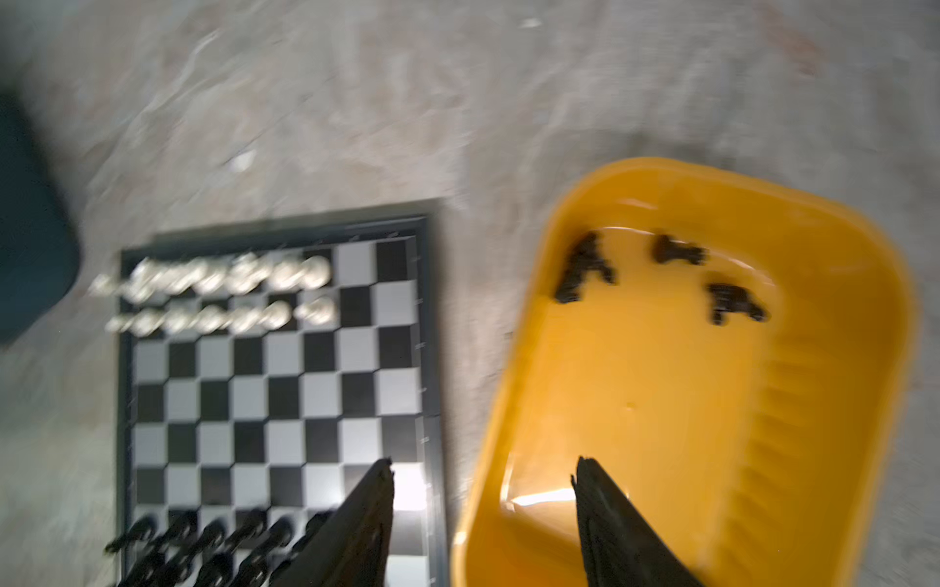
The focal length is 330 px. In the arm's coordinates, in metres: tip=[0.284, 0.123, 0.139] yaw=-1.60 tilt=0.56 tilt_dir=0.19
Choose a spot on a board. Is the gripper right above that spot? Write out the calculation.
Board: at (259, 418)
Spot straight below the gripper: (500, 409)
Gap right in the picture ≈ -0.172 m
Gap up in the picture ≈ -0.023 m
Picture right, in the arm's axes = (cos(yaw), sin(yaw)) = (cos(-1.60), sin(-1.60)) = (-0.029, -1.000)
Picture up, in the arm's axes = (-sin(yaw), cos(yaw)) = (1.000, -0.029)
Move = gap right * picture right + gap up * picture up = -0.172 * (-0.029, -1.000) + (-0.023) * (1.000, -0.029) = (-0.018, 0.173) m
New position = tip + move = (0.284, 0.123) + (-0.018, 0.173) = (0.266, 0.296) m
Length of the move = sqrt((-0.018)^2 + 0.173^2) = 0.174 m
Lined up (within 0.02 m)? 0.174 >= 0.02, so no
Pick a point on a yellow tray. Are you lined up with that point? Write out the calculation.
Yellow tray: at (736, 422)
Spot straight below the gripper: (500, 409)
Gap right in the picture ≈ 0.142 m
Gap up in the picture ≈ -0.019 m
Picture right, in the arm's axes = (cos(yaw), sin(yaw)) = (cos(-1.60), sin(-1.60)) = (-0.029, -1.000)
Picture up, in the arm's axes = (-sin(yaw), cos(yaw)) = (1.000, -0.029)
Move = gap right * picture right + gap up * picture up = 0.142 * (-0.029, -1.000) + (-0.019) * (1.000, -0.029) = (-0.023, -0.141) m
New position = tip + move = (0.284, 0.123) + (-0.023, -0.141) = (0.261, -0.018) m
Length of the move = sqrt((-0.023)^2 + (-0.141)^2) = 0.143 m
Lined up (within 0.02 m)? 0.143 >= 0.02, so no
